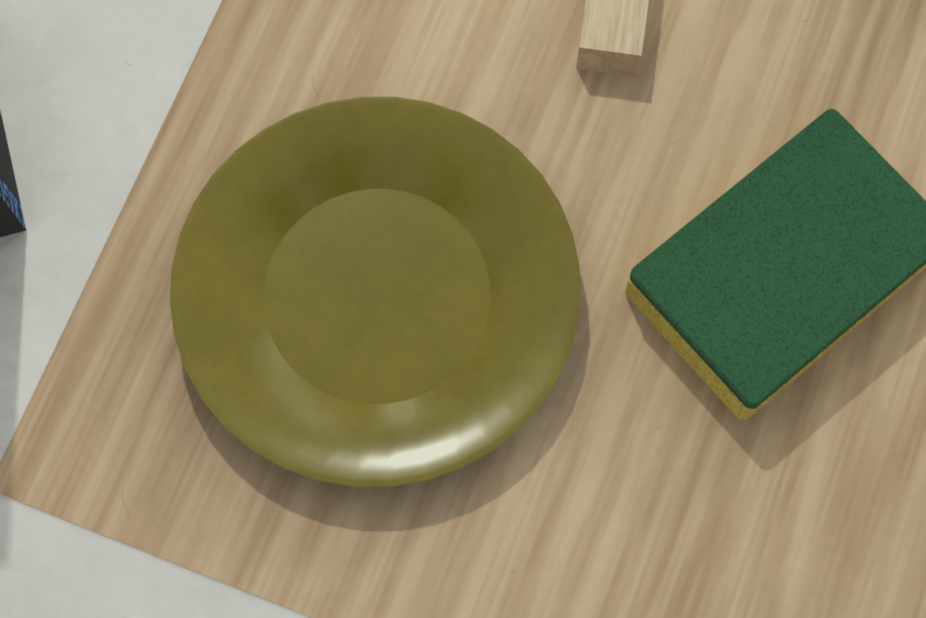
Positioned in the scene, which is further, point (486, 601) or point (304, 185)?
point (304, 185)

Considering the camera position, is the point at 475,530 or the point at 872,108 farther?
the point at 872,108

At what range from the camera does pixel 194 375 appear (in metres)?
0.610

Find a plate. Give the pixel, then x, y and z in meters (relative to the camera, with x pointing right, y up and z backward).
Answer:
[375,291], at (-0.034, 0.007, -0.633)

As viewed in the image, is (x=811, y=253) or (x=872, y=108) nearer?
(x=811, y=253)

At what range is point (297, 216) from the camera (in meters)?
0.642

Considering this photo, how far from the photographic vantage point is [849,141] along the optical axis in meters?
0.629

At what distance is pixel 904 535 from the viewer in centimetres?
60.9

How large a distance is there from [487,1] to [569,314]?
0.145 meters

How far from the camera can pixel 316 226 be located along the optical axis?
64.1 centimetres

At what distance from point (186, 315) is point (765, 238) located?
0.730 feet

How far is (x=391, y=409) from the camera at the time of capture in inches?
24.30

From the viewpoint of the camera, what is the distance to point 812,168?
626 mm

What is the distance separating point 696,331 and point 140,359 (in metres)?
0.214

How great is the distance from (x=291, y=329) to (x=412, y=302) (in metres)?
0.048

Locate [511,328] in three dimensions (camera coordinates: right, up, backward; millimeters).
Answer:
(18, -7, -623)

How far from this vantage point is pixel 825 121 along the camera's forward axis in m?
0.632

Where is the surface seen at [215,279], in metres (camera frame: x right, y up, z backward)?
(-0.095, 0.011, -0.626)
